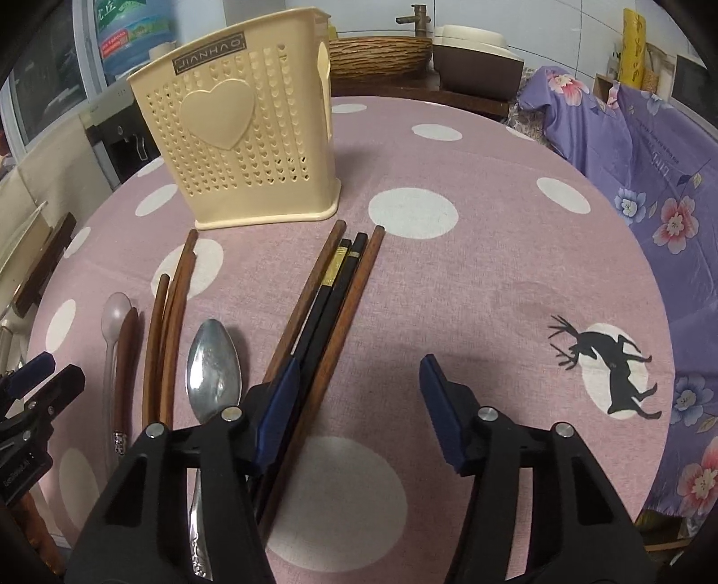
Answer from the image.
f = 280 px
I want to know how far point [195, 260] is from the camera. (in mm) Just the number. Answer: 191
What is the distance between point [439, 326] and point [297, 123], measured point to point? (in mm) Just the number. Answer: 147
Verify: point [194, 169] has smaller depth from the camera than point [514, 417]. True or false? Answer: false
